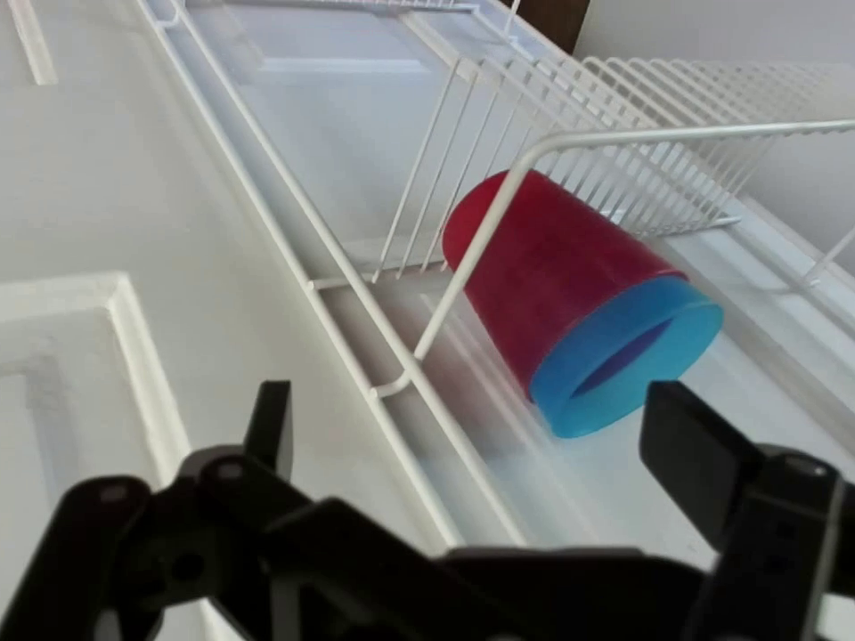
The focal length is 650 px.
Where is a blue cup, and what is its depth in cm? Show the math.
Pixel: (598, 342)
Endpoints: (543, 414), (702, 293)
Apparent span = sqrt((702 - 543)**2 + (414 - 293)**2) = 200 px
Real span ~ 6.9 cm
Depth = focal length * real span / apparent span = 650 * 6.9 / 200 = 22.4 cm
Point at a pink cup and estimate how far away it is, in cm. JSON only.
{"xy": [548, 253], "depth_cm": 24.1}
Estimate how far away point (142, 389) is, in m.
0.25
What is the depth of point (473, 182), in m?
0.40
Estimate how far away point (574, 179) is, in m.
0.42
